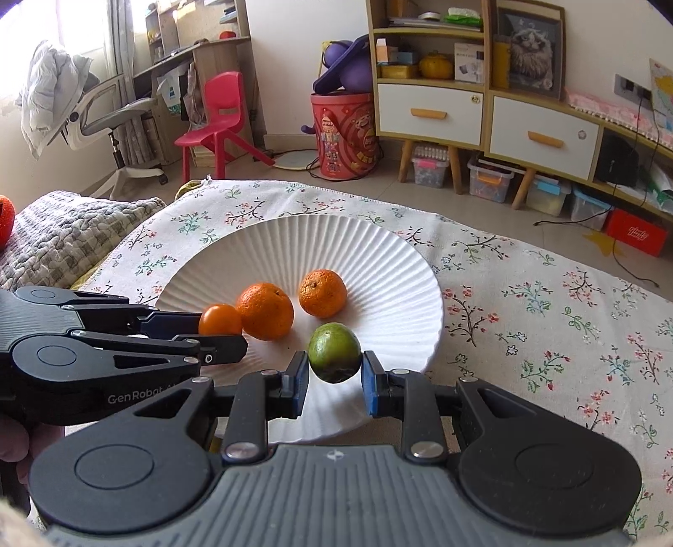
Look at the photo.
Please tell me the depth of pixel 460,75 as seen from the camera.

Around 85.3cm.

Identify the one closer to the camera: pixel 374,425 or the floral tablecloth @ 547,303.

Pixel 374,425 is closest.

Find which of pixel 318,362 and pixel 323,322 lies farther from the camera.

It would be pixel 323,322.

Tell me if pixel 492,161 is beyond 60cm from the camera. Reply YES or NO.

YES

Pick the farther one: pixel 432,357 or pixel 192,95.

Pixel 192,95, it's more distant.

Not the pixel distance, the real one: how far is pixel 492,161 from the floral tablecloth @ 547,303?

Close to 89.9cm.

